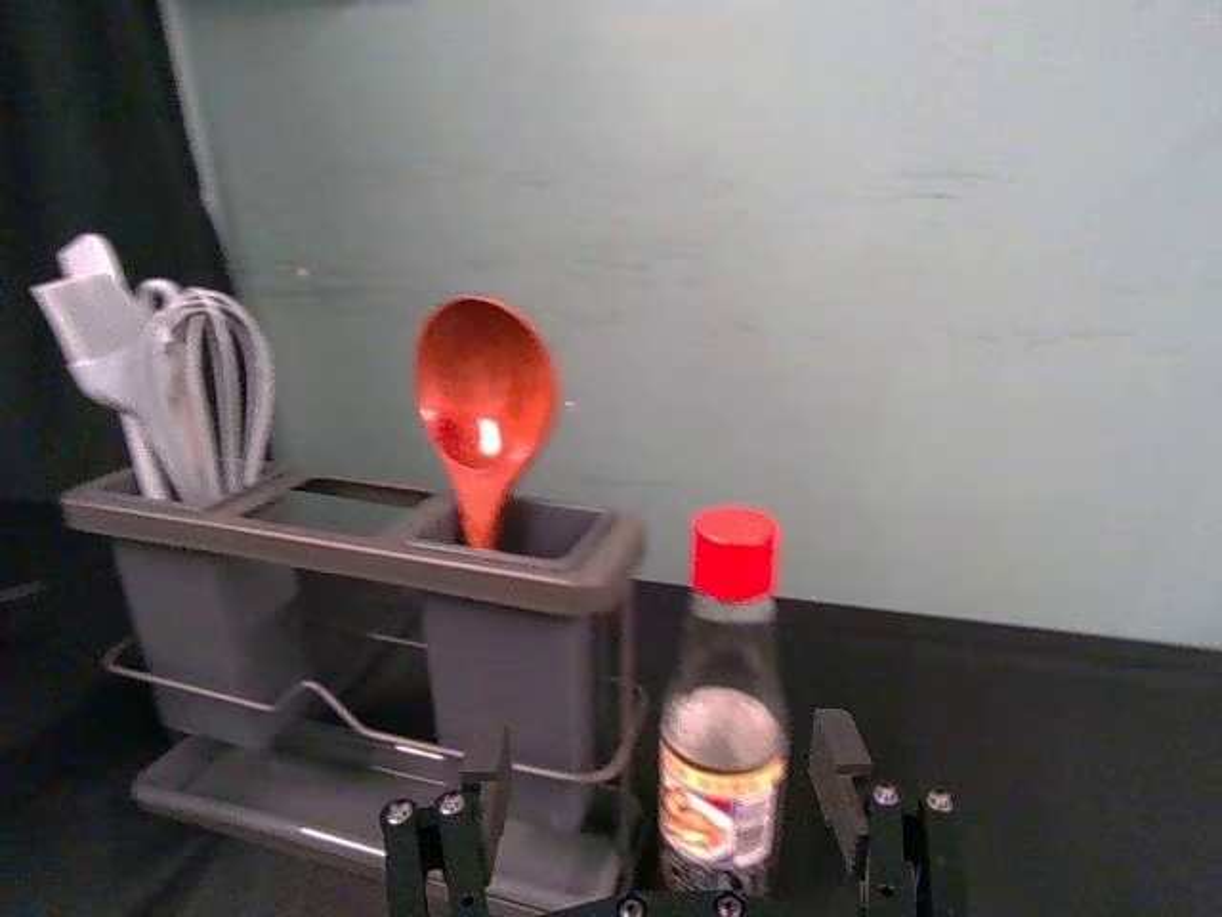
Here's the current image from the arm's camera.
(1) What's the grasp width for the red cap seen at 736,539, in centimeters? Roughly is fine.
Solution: 3
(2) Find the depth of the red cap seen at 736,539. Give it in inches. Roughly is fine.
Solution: 10
